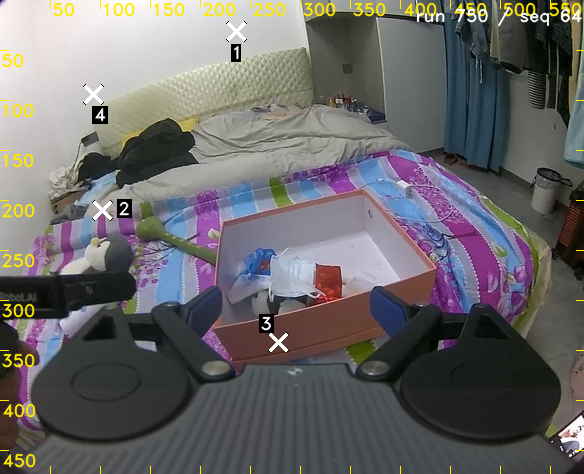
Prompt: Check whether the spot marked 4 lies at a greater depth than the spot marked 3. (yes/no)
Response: yes

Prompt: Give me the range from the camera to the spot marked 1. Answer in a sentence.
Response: From where the picture was taken, the spot marked 1 is about 173cm away.

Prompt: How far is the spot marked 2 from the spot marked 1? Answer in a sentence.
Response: The straight-line distance between the spot marked 2 and the spot marked 1 is 174cm.

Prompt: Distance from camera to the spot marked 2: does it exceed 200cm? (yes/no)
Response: no

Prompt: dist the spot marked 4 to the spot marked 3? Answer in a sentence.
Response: Going straight from the spot marked 4 to the spot marked 3 covers 240cm.

